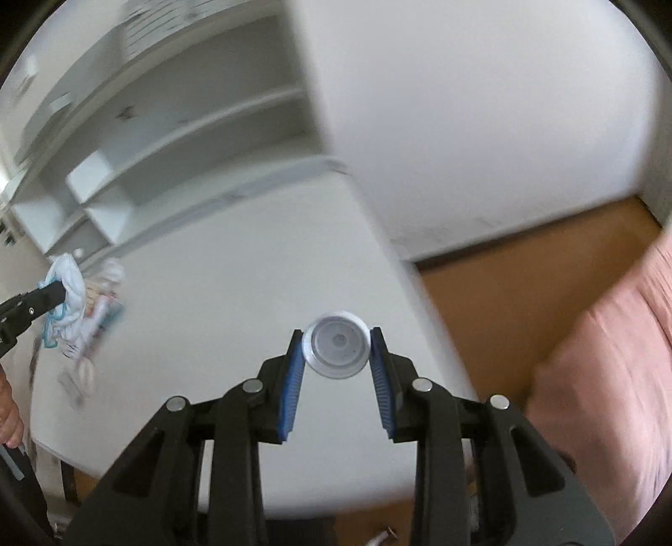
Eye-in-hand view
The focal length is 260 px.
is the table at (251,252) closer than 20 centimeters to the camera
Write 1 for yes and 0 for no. 0
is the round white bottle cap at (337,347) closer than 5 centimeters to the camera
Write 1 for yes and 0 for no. 0
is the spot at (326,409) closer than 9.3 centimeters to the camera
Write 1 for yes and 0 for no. 0
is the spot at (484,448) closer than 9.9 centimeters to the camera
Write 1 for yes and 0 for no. 1
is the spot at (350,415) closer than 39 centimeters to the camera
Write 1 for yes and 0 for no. 1
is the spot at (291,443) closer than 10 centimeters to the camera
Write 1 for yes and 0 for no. 0
